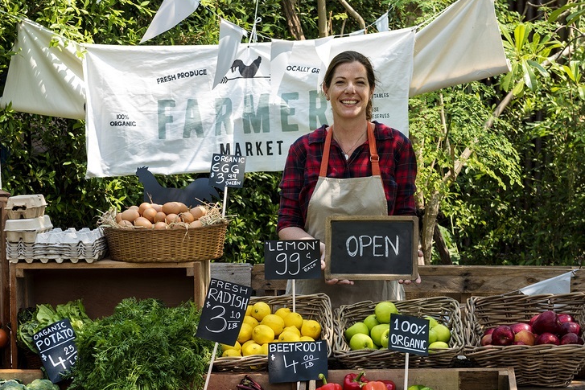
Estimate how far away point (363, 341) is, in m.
3.271
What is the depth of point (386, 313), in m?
3.400
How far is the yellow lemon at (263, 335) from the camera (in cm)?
336.1
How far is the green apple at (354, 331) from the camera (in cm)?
337.3
